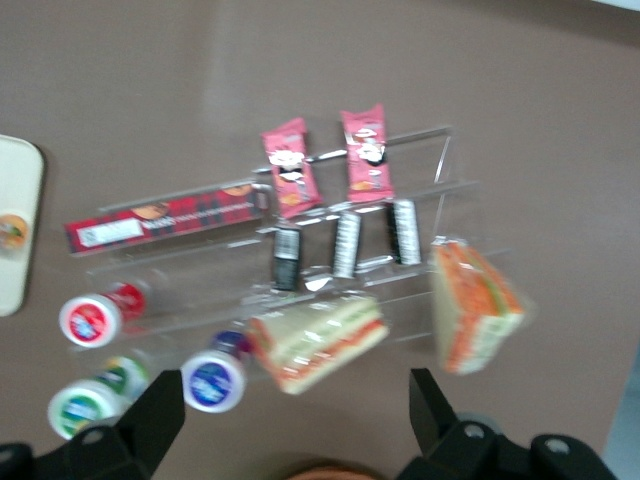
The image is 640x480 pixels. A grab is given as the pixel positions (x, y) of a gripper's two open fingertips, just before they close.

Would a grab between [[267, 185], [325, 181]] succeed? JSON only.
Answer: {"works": false, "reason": "blocked"}

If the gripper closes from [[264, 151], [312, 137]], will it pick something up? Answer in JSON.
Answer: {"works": true}

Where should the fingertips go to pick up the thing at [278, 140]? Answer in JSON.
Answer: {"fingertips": [[261, 159], [317, 157]]}

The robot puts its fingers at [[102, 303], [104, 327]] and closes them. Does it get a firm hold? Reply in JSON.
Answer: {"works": false, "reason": "too_narrow"}

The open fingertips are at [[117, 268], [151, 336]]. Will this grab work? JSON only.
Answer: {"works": false, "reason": "slips"}

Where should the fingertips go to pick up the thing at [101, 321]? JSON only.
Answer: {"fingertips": [[86, 284], [120, 346]]}

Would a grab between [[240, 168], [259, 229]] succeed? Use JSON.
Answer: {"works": false, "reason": "off_balance"}

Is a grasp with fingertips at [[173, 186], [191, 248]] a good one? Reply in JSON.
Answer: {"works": true}

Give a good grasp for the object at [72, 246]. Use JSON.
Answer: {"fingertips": [[167, 195], [178, 243]]}

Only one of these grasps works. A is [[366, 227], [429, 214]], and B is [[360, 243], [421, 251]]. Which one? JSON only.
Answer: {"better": "A", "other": "blocked"}

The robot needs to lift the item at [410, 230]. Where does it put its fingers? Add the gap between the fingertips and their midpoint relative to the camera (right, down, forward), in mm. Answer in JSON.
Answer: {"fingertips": [[368, 226], [428, 223]], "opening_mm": 72, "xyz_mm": [89, -18, 462]}

